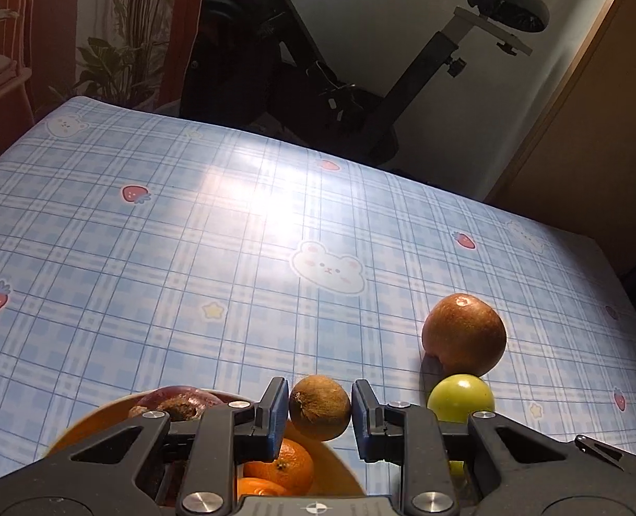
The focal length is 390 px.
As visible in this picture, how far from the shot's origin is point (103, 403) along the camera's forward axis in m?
0.197

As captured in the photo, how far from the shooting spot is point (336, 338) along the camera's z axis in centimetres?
28.2

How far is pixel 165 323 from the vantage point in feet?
0.817

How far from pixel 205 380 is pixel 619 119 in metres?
0.673

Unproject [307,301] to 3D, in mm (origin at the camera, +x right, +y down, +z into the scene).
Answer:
(-8, 34, 298)

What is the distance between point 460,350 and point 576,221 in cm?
50.9

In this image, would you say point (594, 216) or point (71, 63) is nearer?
point (594, 216)

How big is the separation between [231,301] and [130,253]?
0.090m

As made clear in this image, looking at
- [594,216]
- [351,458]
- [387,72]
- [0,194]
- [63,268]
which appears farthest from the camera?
[387,72]

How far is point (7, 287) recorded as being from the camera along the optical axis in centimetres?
22.2

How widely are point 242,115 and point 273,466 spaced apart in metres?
1.109

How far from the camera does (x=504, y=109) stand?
984 mm

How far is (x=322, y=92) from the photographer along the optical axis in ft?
2.634

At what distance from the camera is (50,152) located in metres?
0.335

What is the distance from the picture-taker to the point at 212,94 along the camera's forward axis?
1097 millimetres

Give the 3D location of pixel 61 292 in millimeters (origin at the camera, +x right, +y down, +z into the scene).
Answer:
(-185, 21, 237)

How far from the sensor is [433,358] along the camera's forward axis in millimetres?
293

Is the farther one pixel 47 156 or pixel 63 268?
pixel 47 156

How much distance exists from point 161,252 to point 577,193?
64.2cm

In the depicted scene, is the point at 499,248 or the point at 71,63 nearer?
the point at 499,248

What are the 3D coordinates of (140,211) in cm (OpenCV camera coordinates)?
(-15.3, -4.3, 31.2)

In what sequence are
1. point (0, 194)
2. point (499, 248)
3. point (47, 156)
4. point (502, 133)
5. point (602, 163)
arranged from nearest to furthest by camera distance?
point (0, 194), point (47, 156), point (499, 248), point (602, 163), point (502, 133)

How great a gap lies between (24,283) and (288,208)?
0.243 meters
